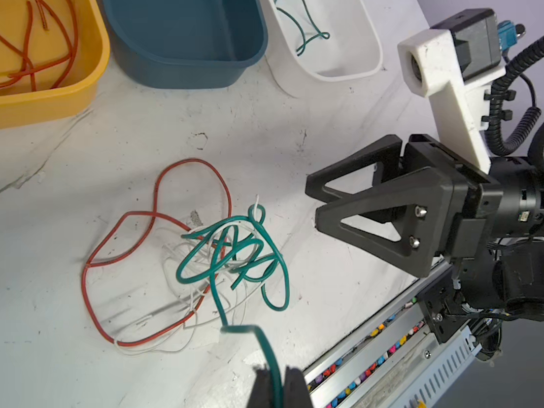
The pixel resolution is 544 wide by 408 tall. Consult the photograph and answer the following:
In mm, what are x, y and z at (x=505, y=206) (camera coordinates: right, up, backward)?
(155, -2, -216)

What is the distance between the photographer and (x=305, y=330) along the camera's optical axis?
376 millimetres

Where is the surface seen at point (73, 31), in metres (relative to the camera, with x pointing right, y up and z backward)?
(-0.200, 0.163, -0.341)

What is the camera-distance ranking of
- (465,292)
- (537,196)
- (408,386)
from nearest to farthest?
(537,196)
(408,386)
(465,292)

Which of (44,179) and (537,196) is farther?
(44,179)

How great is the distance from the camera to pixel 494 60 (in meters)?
0.181

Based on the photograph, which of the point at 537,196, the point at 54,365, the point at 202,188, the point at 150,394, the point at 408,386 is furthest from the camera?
the point at 408,386

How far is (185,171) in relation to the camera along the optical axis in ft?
1.182

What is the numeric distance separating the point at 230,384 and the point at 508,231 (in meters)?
0.271

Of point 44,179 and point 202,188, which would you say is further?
point 202,188

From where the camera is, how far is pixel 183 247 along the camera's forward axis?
0.340m

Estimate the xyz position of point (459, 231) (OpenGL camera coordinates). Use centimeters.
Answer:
(11.5, -1.6, -20.1)

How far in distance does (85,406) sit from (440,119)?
337mm

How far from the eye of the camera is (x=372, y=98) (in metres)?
0.527

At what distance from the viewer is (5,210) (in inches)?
11.21

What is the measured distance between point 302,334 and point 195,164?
0.212m

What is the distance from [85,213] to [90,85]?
0.107 metres

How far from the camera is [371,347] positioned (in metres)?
0.414

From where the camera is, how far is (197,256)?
0.344m

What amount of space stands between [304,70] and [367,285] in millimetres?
263

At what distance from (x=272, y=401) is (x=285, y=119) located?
15.29 inches

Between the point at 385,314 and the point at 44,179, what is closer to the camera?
the point at 44,179

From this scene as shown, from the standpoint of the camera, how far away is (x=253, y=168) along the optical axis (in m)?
0.398
